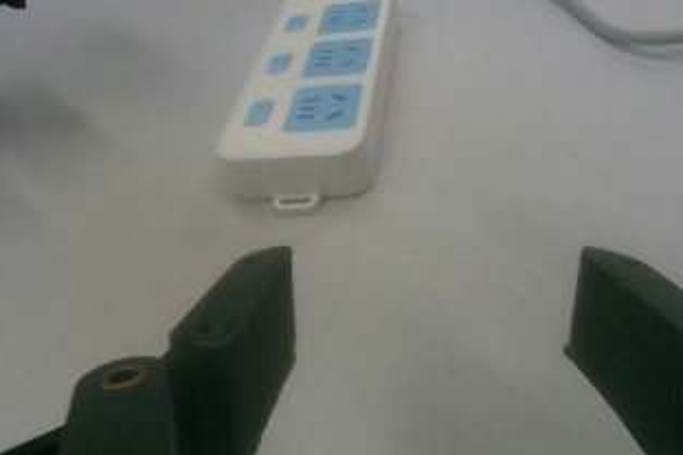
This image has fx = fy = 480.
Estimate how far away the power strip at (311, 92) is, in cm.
25.8
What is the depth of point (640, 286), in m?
0.083
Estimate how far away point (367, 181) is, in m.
0.225
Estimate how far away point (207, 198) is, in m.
0.243
